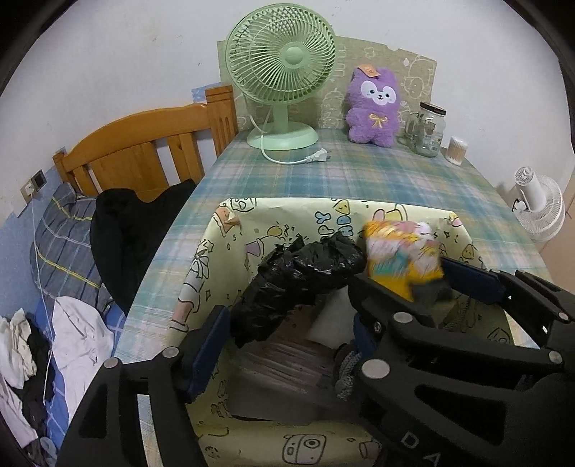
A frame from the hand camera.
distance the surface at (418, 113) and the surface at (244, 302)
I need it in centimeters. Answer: 58.3 centimeters.
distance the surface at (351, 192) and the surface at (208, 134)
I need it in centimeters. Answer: 48.5 centimeters.
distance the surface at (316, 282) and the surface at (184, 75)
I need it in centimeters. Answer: 66.5 centimeters.
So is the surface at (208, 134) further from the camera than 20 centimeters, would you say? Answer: Yes.
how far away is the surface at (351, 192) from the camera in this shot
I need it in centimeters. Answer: 33.2 centimeters.
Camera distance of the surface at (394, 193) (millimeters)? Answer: 333 millimeters.
